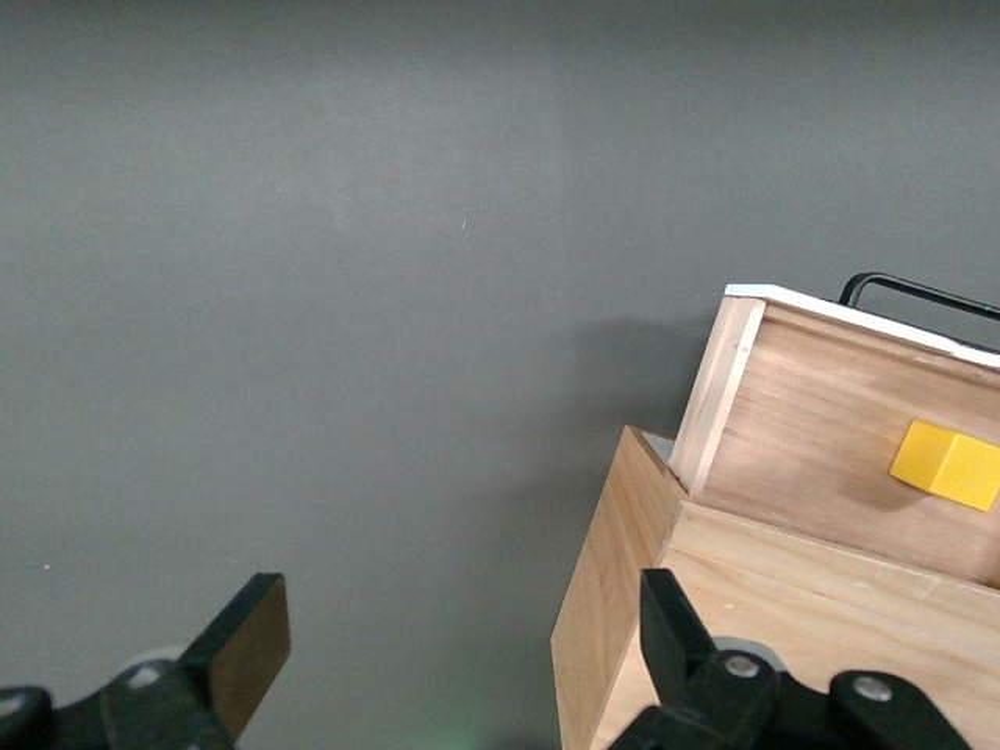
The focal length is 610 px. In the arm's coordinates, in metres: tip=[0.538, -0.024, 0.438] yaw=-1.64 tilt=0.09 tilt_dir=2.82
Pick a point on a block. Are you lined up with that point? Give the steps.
Block: at (949, 464)
Going straight down, the gripper lands at: (504, 367)
Offset right in the image ≈ 0.331 m
Offset up in the image ≈ -0.053 m
Image right, in the arm's axes = (cos(yaw), sin(yaw)) = (cos(-1.64), sin(-1.64)) = (-0.069, -0.998)
Image up, in the arm's axes = (-sin(yaw), cos(yaw)) = (0.998, -0.069)
Move = offset right * image right + offset up * image up = 0.331 * (-0.069, -0.998) + (-0.053) * (0.998, -0.069) = (-0.076, -0.327) m
Goal = tip + move = (0.538, -0.024) + (-0.076, -0.327) = (0.462, -0.351) m
Distance to move = sqrt((-0.076)^2 + (-0.327)^2) = 0.336 m
Lined up (within 0.02 m)? 0.336 >= 0.02, so no
